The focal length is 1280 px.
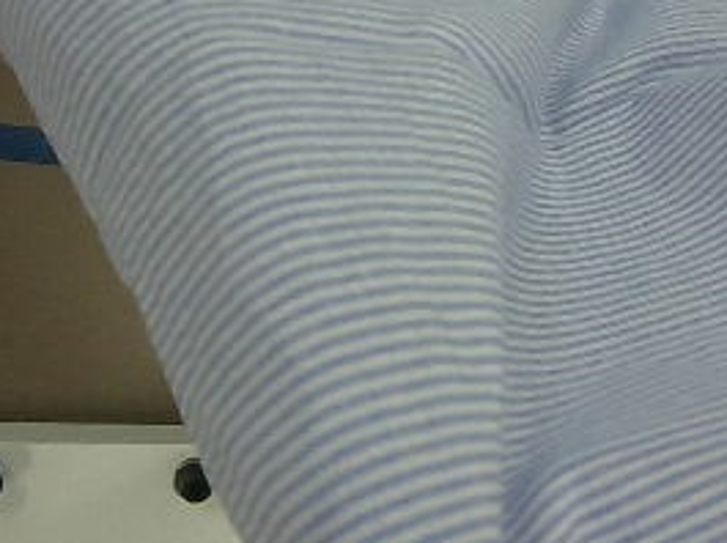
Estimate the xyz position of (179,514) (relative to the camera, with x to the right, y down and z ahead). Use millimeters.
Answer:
(-52, 68, 371)

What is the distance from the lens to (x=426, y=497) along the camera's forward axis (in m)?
0.162

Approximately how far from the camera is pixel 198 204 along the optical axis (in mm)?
180

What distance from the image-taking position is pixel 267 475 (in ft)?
0.548

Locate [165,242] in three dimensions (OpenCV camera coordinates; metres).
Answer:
(-0.028, -0.004, 0.183)

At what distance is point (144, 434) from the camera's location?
37.0cm

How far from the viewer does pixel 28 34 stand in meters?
0.204

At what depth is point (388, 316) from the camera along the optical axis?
17.2cm

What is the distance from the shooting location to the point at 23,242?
0.353 metres

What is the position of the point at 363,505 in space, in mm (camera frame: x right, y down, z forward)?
(0, 28, 160)

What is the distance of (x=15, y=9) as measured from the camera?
206mm

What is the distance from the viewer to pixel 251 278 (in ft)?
0.571
